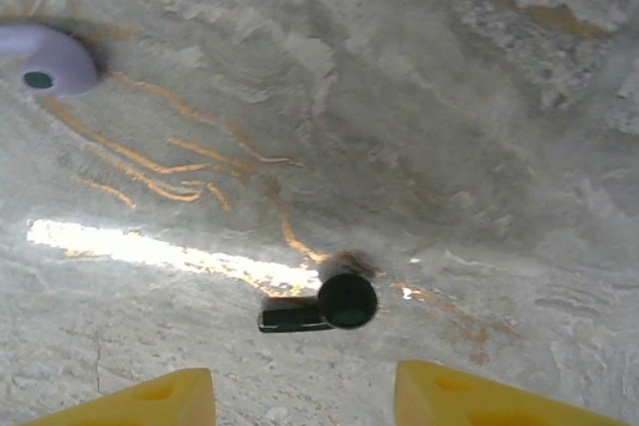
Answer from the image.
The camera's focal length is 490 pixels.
> After flipping this image so top swaps with bottom, is the lilac earbud seen at (57, 68) on the right or left?
Left.
> Gripper shoves the lilac earbud seen at (57, 68) sideways, camera view: which way does it go, right or left?
Left.
